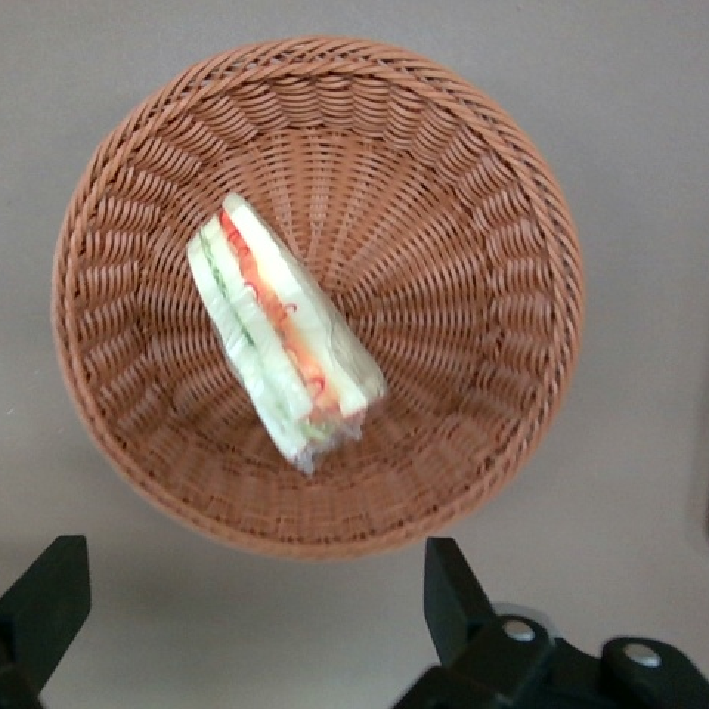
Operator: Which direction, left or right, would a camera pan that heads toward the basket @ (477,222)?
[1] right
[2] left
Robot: 1
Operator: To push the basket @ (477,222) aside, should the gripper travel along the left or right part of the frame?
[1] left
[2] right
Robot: 2
